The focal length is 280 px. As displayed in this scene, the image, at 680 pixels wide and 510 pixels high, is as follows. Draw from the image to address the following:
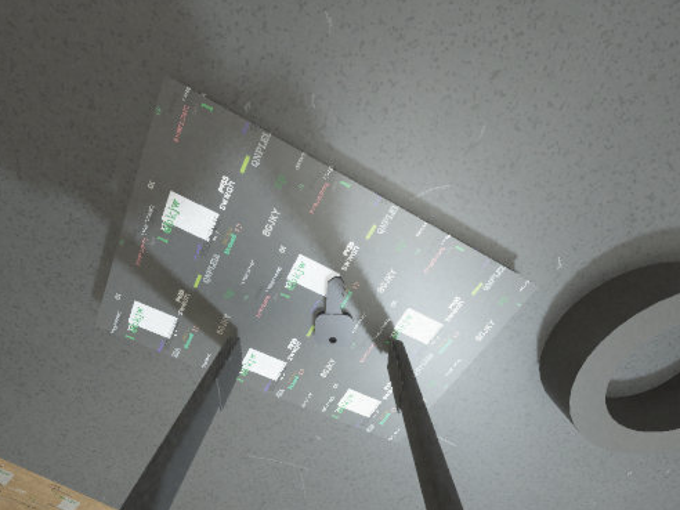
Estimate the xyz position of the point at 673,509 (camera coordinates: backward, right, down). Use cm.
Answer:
(-22.6, 26.8, 20.4)

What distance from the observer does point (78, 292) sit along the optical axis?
14.9cm

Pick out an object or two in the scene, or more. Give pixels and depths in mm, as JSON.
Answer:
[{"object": "book", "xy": [272, 260], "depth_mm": 130}, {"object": "key", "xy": [333, 318], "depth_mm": 137}]

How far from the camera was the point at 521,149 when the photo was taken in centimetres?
12.8

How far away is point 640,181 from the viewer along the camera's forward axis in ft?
0.439

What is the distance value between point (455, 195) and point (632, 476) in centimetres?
26.4

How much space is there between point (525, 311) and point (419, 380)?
0.071m

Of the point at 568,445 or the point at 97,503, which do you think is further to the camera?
the point at 97,503

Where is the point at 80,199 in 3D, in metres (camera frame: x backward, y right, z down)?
(-0.132, -0.122, -0.026)

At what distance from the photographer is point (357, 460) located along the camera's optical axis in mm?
200

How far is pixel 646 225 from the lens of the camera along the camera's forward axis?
0.142 m

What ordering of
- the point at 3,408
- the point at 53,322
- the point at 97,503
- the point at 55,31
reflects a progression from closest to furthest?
the point at 55,31
the point at 53,322
the point at 3,408
the point at 97,503

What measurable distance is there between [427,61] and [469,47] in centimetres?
1.7

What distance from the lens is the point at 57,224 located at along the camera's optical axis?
0.136m

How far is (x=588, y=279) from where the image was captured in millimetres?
152

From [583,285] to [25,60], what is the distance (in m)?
0.276

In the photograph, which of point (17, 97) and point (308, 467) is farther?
point (308, 467)

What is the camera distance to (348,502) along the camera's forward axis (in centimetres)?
21.7
